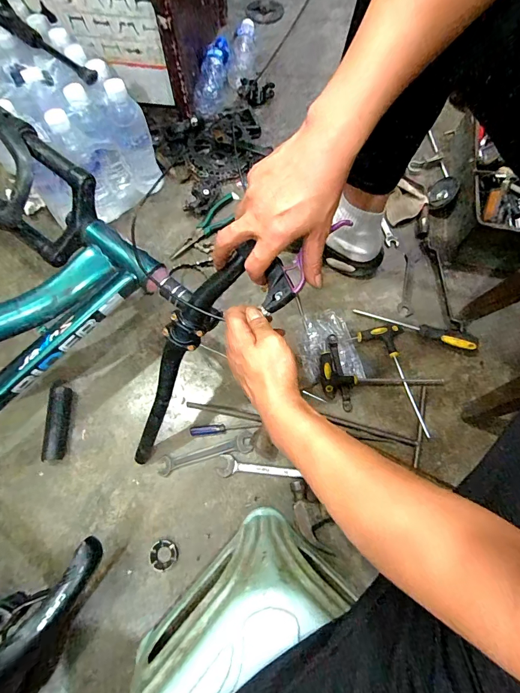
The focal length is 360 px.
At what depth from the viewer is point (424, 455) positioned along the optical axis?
596 mm

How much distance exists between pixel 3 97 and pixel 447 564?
0.855m

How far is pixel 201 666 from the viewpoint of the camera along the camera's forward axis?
1.088 feet

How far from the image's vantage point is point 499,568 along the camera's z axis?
0.210 meters

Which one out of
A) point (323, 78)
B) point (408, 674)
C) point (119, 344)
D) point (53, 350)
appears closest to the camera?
point (408, 674)

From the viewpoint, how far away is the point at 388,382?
64.1 cm

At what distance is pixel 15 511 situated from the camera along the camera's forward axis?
0.571m

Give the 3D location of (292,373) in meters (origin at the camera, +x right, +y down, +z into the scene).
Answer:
(0.033, 0.027, 0.373)

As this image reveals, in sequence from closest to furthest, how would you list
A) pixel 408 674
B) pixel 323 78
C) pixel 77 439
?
pixel 408 674 < pixel 77 439 < pixel 323 78

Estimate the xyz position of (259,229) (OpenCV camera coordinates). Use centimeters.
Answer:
(0.0, -11.4, 35.5)

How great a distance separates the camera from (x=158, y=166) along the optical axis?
771 millimetres

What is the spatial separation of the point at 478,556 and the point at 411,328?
50.4cm

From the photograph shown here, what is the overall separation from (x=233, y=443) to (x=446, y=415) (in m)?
0.367

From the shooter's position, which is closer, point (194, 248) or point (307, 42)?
point (194, 248)

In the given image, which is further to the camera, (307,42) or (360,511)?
(307,42)

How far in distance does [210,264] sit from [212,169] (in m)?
0.246

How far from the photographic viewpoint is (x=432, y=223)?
0.768 metres

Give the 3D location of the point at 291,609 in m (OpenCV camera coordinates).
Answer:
(0.030, 0.247, 0.342)

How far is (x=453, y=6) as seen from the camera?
0.265 m

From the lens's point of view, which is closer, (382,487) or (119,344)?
(382,487)

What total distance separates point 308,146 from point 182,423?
465 mm

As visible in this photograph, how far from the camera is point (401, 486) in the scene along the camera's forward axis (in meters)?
0.271

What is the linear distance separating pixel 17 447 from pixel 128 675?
14.84 inches
